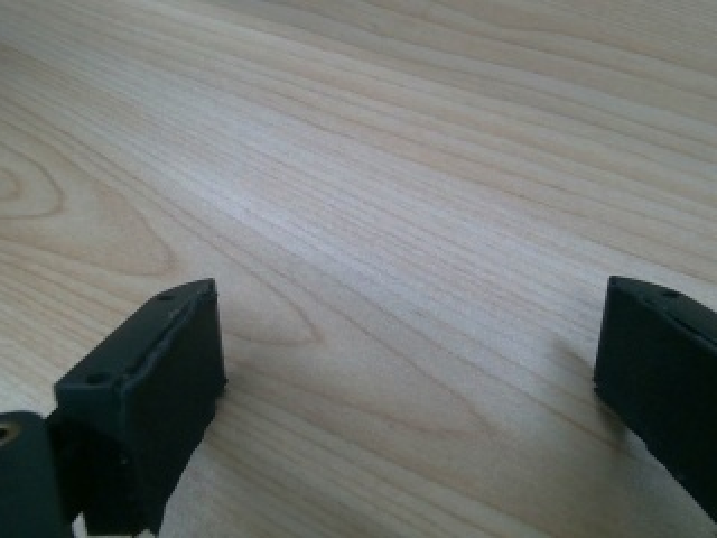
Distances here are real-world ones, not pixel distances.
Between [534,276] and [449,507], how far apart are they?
0.176 ft

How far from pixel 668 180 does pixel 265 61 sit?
0.391 feet

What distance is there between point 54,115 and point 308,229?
0.277ft

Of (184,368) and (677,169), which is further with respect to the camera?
(677,169)

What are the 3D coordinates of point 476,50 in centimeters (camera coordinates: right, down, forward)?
(3.7, -6.8, 15.1)

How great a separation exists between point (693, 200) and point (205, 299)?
4.74 inches

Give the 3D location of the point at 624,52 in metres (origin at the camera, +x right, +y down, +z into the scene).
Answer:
(0.083, -0.068, 0.150)

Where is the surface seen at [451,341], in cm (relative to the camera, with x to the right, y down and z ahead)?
(2.0, 1.6, 10.5)

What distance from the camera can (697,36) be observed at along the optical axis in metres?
0.153

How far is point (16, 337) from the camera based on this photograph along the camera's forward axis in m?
0.107

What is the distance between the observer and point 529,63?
0.148m

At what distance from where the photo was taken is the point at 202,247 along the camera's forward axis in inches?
4.61

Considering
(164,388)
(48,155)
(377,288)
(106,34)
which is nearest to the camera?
(164,388)

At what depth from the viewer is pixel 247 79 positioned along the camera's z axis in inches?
5.74

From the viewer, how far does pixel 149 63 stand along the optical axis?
150 mm

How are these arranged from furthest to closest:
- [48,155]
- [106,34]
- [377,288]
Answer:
[106,34] > [48,155] > [377,288]

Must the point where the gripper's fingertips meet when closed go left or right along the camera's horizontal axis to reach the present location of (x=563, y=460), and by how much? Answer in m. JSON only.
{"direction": "right", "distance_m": 0.029}

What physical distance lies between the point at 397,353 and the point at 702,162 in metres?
0.099

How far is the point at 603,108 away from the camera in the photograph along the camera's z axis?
0.138m

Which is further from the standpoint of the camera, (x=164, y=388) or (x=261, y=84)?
(x=261, y=84)

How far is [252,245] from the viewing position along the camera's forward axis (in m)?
0.117

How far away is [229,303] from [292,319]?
1.5 cm

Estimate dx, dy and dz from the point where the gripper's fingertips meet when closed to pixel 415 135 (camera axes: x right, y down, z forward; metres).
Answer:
(0.005, -0.043, 0.021)

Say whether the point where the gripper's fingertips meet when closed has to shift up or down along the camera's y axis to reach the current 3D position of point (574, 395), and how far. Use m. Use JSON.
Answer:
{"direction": "down", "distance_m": 0.019}

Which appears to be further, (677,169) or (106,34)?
(106,34)

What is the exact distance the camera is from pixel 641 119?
13.6cm

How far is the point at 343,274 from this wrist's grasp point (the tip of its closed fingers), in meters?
0.015
